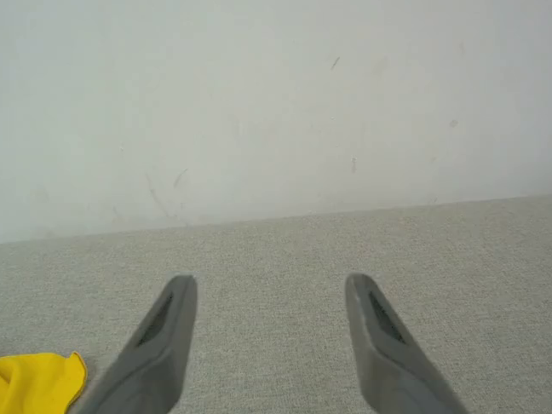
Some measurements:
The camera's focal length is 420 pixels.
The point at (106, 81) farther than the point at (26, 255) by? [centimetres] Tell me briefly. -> Looks like 8.3cm.
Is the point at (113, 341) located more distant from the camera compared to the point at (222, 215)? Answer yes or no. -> No.
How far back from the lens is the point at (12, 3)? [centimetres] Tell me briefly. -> The camera is 45.5cm from the point at (12, 3).
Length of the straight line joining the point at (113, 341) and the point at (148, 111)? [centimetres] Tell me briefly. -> About 31.0cm apart.
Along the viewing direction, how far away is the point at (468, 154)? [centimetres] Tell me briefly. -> The depth is 56.2cm.
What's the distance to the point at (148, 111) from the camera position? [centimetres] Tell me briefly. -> I'd say 51.7cm.
